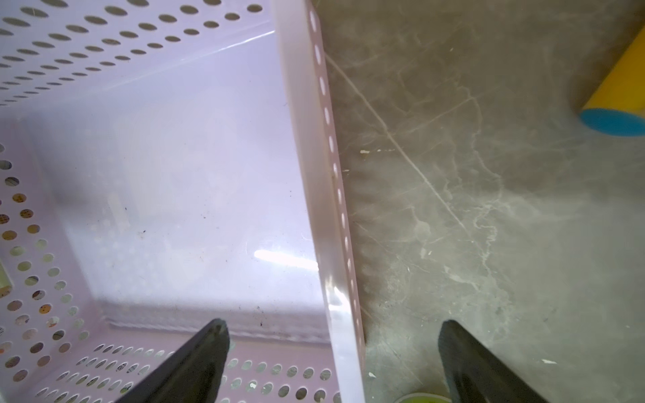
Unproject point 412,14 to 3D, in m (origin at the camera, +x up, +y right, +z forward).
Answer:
(0.101, 0.049, 0.131)

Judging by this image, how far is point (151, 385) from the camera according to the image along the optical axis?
0.06m

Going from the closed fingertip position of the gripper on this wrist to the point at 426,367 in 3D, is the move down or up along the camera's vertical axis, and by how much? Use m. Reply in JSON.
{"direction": "down", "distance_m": 0.075}

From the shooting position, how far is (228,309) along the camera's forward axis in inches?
8.73

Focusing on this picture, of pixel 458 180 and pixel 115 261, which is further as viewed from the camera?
pixel 115 261

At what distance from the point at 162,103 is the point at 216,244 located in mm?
118

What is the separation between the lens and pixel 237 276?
0.686 feet

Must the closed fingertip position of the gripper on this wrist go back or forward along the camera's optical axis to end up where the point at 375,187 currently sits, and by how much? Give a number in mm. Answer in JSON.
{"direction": "forward", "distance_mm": 64}

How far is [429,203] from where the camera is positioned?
153mm

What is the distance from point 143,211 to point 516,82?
30.6 centimetres

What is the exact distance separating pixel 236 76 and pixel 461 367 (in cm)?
19.7

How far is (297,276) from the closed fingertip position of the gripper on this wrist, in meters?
0.10

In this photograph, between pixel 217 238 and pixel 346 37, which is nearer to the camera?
pixel 346 37

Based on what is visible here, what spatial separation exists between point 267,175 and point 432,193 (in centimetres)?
12.0

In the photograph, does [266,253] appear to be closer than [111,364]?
Yes

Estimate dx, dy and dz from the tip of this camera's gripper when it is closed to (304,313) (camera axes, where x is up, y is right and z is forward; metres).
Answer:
(-0.041, -0.022, 0.104)

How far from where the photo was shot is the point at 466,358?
0.08 meters

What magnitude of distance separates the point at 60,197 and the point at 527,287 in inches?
17.19

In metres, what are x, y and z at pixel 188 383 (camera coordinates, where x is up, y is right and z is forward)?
(-0.057, -0.047, 0.076)

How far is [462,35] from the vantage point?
0.13 meters

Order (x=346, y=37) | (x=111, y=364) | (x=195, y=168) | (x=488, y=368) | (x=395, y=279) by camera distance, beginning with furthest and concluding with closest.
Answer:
(x=111, y=364)
(x=195, y=168)
(x=395, y=279)
(x=346, y=37)
(x=488, y=368)

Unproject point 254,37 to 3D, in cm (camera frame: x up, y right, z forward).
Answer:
(10.4, -5.0, 15.3)

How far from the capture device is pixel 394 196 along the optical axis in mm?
157

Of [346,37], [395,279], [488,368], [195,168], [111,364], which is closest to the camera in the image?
[488,368]

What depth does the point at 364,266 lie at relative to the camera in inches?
6.86

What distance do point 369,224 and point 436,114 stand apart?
80 millimetres

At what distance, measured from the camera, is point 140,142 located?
0.20 metres
